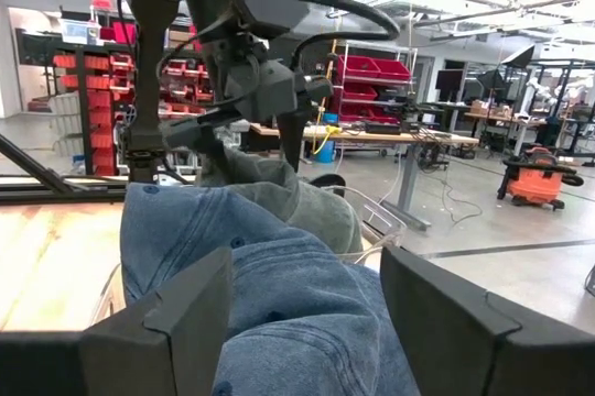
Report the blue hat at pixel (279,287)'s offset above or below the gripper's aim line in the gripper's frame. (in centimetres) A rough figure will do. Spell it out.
Down by six centimetres
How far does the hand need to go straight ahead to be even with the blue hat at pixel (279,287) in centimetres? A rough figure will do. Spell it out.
Seven centimetres
